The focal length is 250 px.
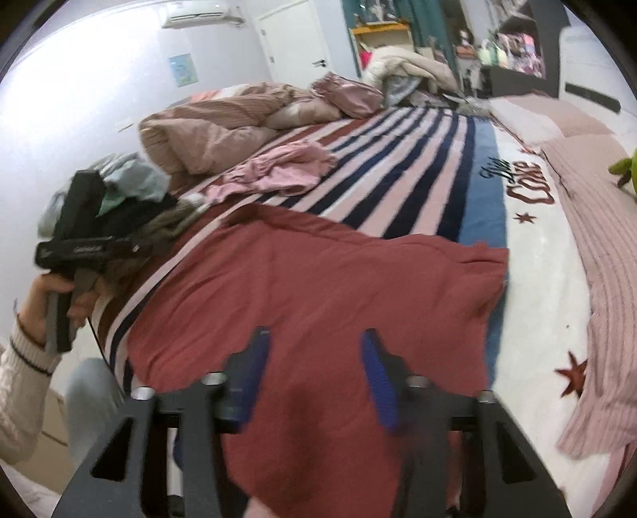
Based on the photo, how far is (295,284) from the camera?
0.241 metres

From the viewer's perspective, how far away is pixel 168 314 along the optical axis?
237 mm

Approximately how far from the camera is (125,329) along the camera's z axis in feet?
0.905

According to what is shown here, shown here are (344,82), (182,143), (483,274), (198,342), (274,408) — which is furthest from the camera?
(344,82)

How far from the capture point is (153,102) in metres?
1.609

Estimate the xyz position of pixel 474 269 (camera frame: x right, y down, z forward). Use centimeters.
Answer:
(14.9, -0.1, 19.2)

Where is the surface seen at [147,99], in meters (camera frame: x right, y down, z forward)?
(-1.624, -1.684, 1.533)

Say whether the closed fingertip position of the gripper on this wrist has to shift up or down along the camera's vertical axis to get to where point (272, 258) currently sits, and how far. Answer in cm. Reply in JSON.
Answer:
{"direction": "up", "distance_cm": 5.1}

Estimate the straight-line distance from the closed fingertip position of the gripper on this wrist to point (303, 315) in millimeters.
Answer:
79

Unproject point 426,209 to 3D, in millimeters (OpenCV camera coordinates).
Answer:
(163, -88, 321)

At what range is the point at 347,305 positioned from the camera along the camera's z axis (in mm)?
202

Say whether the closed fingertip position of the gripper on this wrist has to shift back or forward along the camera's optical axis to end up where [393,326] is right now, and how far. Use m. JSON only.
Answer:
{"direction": "forward", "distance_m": 0.046}

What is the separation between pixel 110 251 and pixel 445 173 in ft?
1.722

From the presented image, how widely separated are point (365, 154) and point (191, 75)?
2699mm

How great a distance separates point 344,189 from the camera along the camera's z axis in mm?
418

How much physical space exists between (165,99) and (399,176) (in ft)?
8.611

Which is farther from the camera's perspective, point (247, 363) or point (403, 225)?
point (403, 225)

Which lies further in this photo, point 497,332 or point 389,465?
point 497,332

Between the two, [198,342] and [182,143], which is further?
[182,143]

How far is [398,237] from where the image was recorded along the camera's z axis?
0.877 feet

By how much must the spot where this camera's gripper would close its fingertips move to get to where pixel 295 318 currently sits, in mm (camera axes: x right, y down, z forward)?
(-16, 5, 79)

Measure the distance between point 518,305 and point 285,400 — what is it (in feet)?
0.747

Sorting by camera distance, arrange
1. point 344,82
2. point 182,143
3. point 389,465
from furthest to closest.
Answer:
point 344,82 > point 182,143 > point 389,465

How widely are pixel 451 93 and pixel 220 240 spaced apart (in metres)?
1.926

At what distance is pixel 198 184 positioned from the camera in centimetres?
64.6

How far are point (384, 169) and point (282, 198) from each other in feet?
0.701

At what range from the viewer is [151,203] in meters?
0.370
